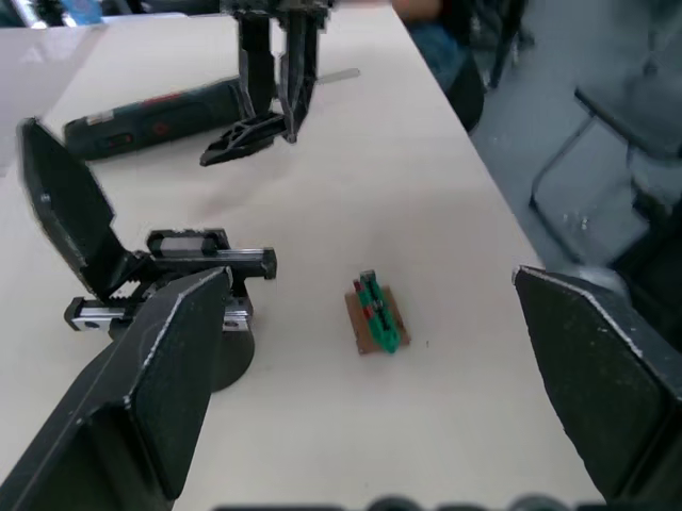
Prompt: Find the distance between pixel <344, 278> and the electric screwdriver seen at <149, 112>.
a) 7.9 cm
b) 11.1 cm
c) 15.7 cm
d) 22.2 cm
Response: d)

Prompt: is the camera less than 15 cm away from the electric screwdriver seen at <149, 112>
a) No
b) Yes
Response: a)

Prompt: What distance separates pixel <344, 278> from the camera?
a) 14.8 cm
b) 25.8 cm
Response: b)

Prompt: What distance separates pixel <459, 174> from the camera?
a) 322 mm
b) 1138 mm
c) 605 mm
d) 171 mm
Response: a)

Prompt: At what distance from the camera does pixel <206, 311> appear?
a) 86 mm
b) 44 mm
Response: a)

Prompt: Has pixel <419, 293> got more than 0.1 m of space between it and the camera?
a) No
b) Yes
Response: b)

